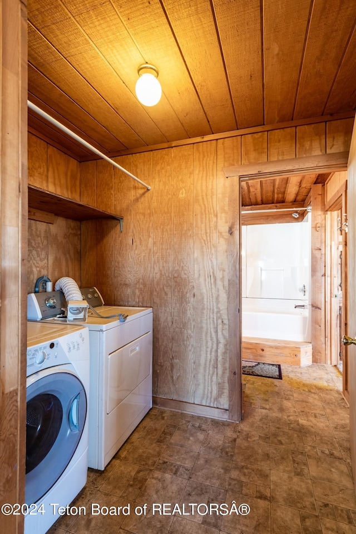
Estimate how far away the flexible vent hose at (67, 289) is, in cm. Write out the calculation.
Endpoints: (59, 278), (81, 300)
Physical span: about 23.7 cm
Span in the image = sqrt((81 - 59)^2 + (300 - 278)^2) = 31 px
Focal length: about 250 px
Depth = focal length * physical span / span in the image = 250 * 23.7 / 31 = 191.1 cm
